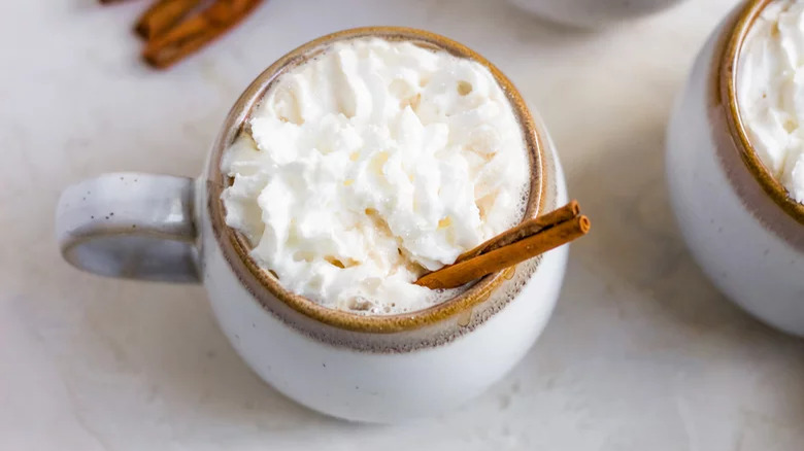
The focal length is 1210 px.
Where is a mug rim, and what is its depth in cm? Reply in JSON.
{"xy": [305, 304], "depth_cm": 31.0}
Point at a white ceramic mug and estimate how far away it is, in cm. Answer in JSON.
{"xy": [308, 327], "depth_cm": 31.3}
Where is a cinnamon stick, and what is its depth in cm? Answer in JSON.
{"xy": [506, 254], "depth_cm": 30.2}
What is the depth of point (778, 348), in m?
0.400
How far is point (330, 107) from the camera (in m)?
0.341
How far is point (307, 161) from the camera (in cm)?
32.0
